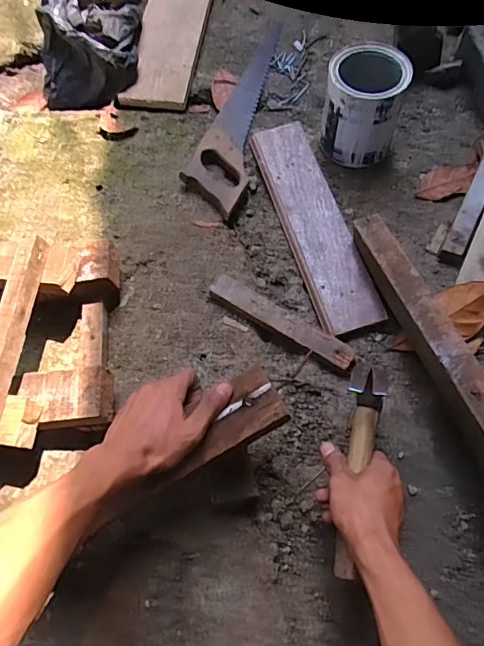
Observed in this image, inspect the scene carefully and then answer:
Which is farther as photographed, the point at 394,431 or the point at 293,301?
the point at 293,301

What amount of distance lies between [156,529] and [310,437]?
214mm

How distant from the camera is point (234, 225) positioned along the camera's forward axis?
28.51 inches

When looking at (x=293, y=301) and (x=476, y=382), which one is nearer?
(x=476, y=382)

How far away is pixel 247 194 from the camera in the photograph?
746 millimetres

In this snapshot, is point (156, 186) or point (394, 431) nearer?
point (394, 431)

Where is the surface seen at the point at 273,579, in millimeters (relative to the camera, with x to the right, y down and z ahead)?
(36, 285, 539)

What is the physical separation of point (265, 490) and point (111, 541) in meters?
0.186

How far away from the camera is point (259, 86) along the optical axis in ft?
2.670

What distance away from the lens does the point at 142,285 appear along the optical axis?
0.679 meters

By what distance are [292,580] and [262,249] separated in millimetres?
428

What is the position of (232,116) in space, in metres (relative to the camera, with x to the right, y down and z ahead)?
(-0.015, -0.331, 0.775)

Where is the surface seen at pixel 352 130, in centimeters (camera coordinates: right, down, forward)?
(15.5, -26.8, 67.7)

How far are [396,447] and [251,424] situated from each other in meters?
0.213

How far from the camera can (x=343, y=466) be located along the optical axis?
1.608 feet

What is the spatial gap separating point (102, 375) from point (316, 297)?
0.965ft

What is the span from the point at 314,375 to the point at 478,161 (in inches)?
16.23

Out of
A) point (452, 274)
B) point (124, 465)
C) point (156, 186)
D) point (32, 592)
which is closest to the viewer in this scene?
point (32, 592)

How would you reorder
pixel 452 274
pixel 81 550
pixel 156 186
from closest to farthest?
1. pixel 81 550
2. pixel 452 274
3. pixel 156 186

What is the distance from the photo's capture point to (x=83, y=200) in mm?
735

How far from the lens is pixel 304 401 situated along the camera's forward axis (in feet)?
2.041

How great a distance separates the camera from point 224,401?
1.574 feet

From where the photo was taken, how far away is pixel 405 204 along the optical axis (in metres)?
0.712
